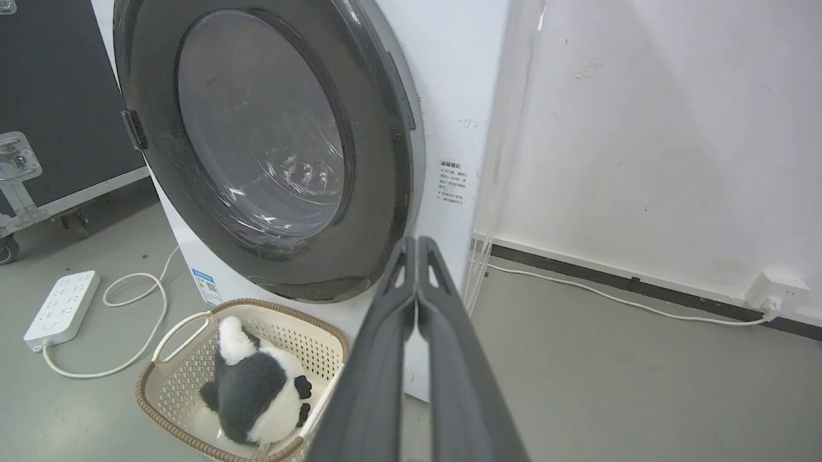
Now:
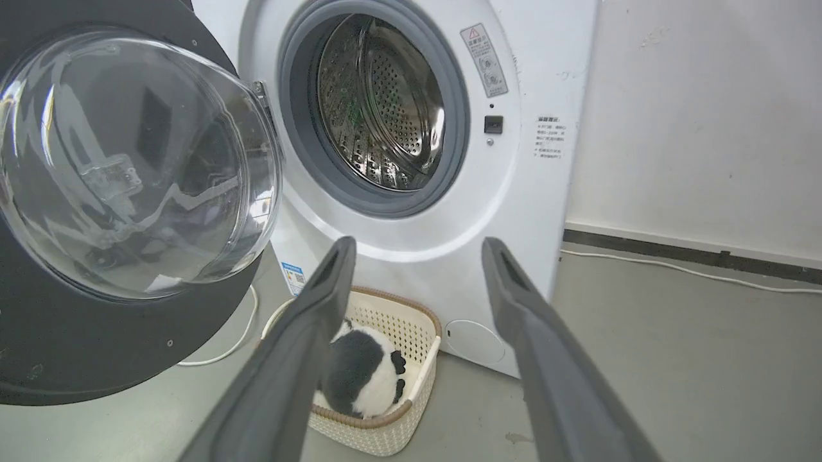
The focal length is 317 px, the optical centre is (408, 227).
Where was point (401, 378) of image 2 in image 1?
[305, 403]
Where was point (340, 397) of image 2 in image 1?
[234, 426]
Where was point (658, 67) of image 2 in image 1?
[589, 100]
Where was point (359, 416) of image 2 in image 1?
[255, 444]
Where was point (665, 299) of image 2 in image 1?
[578, 322]
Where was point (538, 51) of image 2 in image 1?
[441, 93]
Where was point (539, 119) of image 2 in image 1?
[442, 163]
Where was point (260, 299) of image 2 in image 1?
[170, 304]
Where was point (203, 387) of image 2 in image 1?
[92, 404]
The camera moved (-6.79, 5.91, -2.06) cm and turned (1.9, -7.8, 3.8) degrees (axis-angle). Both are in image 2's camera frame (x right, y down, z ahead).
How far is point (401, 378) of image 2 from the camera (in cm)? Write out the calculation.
In image 1: (305, 403)
Lens distortion: small
With the camera's turn undone = (305, 403) rotated by (-1.9, 7.8, -3.8) degrees = (361, 416)
Shift in x = 361 − 401 = -40 px
Pixels from centre = 361 − 408 = -47 px
Depth = (focal length × move right − pixels from centre × move ahead) ÷ shift = (317 × (-6.79) − (-47) × (-2.06)) ÷ (-40) = (-2152.43 − 96.82) ÷ (-40) = -2249.25 ÷ (-40) = 56.2 cm
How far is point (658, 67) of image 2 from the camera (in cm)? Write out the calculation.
In image 1: (589, 100)
Lens distortion: too large to triangulate
Estimated depth ≈ 66.8 cm
